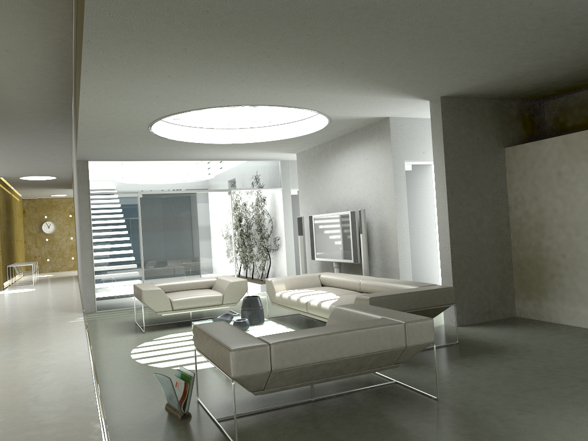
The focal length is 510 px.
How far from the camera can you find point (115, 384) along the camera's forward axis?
4425 mm

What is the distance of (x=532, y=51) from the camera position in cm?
455

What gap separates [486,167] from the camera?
6222mm

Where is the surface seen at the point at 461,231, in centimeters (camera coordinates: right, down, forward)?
(198, 13, 603)

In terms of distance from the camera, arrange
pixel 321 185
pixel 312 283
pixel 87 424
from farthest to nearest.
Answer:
pixel 321 185 → pixel 312 283 → pixel 87 424

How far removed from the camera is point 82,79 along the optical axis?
14.9 ft

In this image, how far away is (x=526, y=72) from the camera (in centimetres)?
520

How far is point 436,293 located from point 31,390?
12.4 feet

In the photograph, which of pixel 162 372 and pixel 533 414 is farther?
pixel 162 372

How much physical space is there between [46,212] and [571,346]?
22.3 meters

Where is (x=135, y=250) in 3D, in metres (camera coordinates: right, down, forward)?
(-2.92, 0.55, 9.35)

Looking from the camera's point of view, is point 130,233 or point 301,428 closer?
point 301,428

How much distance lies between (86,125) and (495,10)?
16.0 feet

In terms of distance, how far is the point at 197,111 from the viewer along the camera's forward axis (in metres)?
7.12

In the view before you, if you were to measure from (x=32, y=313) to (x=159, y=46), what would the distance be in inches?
286

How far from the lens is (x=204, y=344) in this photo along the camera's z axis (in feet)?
11.6

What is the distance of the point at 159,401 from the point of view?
3.89 metres

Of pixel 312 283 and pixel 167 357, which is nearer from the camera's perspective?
pixel 167 357

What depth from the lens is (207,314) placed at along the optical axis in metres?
7.99

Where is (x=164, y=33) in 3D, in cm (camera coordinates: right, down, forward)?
(-92, -133, 363)

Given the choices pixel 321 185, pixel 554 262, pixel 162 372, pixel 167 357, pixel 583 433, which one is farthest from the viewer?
pixel 321 185

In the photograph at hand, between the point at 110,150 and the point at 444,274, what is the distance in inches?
218

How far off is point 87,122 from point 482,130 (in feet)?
15.7
